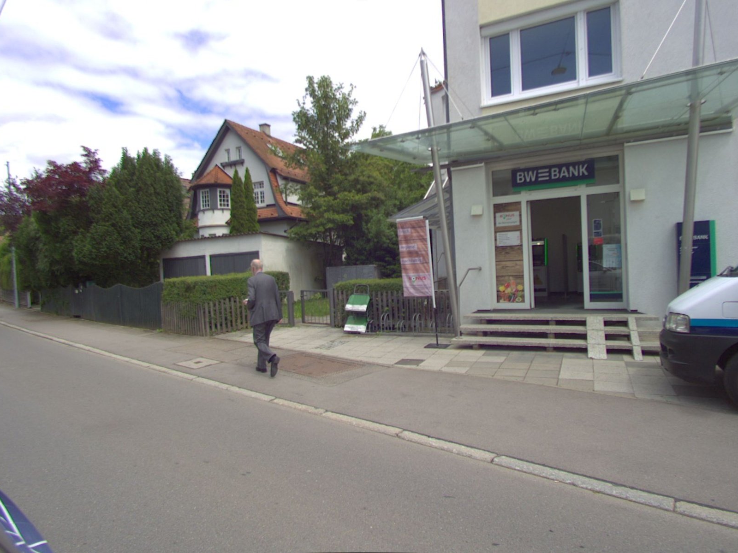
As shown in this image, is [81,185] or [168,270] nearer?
[81,185]

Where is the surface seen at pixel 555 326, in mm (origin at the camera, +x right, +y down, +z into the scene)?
(3553, 918, 8788)

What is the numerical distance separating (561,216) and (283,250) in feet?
32.2

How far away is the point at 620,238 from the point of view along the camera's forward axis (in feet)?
33.0

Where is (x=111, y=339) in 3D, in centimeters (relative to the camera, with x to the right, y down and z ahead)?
(-634, 152, 1130)

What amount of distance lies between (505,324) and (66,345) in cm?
1009

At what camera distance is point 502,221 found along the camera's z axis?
949 centimetres

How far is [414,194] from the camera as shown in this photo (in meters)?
23.3

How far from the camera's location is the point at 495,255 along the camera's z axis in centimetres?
956

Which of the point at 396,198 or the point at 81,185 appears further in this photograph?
the point at 396,198

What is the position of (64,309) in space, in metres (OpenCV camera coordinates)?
(-12.63, 1.35, 18.99)

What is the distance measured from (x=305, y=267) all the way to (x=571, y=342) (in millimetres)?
13128

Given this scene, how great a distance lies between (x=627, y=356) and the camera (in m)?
6.69

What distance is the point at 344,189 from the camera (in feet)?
59.5

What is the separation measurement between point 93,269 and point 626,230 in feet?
56.2

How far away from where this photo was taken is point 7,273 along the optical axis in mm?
28999

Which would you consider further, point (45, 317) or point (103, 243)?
point (45, 317)

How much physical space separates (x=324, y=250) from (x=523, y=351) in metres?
13.3

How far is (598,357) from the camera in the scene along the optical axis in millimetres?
6628

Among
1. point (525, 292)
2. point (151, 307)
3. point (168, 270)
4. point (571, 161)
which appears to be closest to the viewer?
point (571, 161)

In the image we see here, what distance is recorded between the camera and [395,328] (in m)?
10.5

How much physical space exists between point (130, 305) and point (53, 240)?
527 cm

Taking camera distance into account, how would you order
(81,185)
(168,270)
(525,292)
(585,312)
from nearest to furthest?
(585,312)
(525,292)
(81,185)
(168,270)
